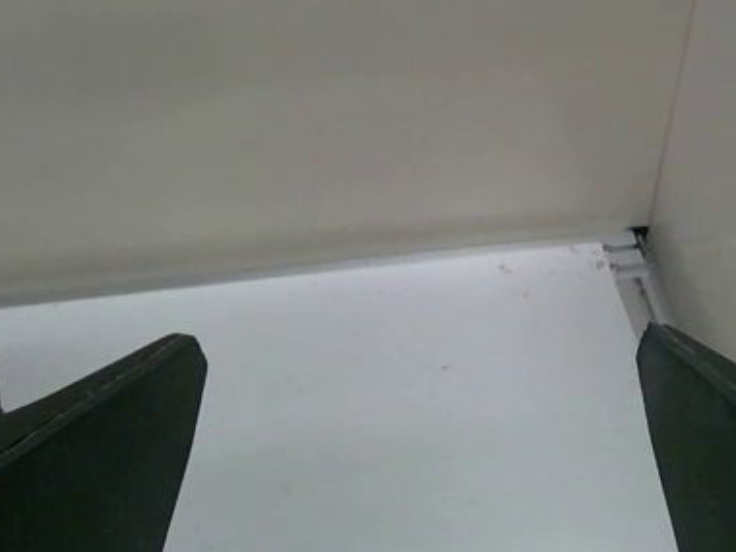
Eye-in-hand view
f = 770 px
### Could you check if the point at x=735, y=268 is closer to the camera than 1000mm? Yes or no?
yes

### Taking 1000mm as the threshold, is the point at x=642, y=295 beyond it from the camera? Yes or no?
no

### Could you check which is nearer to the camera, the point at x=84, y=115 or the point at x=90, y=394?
That's the point at x=90, y=394.

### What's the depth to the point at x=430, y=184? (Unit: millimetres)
Around 778mm.

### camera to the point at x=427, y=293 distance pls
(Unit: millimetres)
787mm from the camera.

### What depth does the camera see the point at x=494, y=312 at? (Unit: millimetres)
Approximately 761mm.

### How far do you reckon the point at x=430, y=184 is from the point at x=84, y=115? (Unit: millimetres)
My estimate is 330mm.

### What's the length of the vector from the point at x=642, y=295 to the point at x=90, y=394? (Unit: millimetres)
It's about 731mm.

